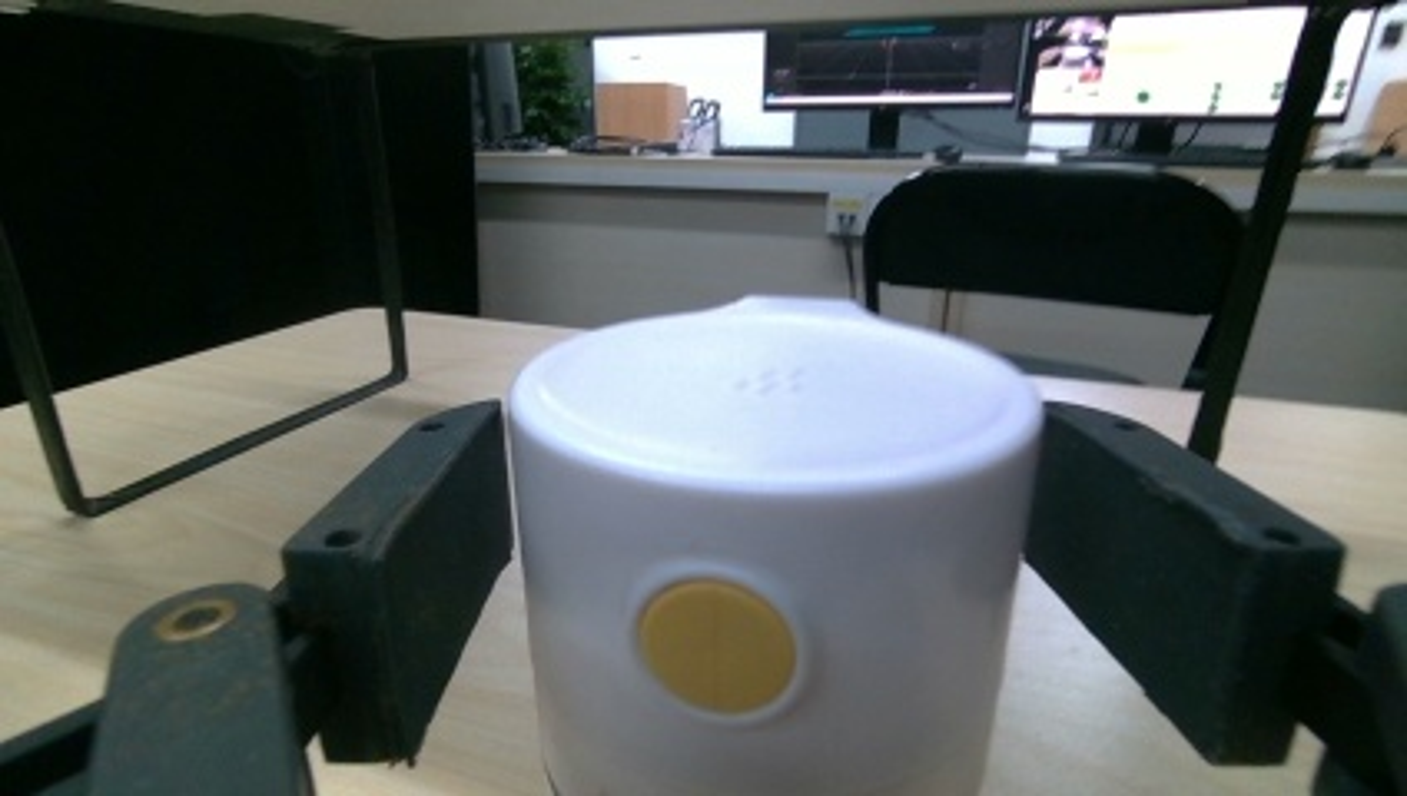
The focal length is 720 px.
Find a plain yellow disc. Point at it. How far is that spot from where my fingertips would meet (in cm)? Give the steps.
Where the fingertips would meet: at (759, 451), depth ≈ 11.2 cm
Plain yellow disc: at (715, 645), depth ≈ 6.3 cm
Forward = object depth - fingertip depth = 6.3 - 11.2 = -4.9 cm
Right of the fingertips ≈ -0.8 cm
Down from the fingertips ≈ 1.3 cm
Straight-line distance = sqrt(forward^2 + right^2 + down^2) = sqrt((-4.9)^2 + (-0.8)^2 + 1.3^2) = 5.1 cm
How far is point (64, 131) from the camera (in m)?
1.113
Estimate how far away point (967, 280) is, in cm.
96.6
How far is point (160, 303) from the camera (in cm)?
126.6
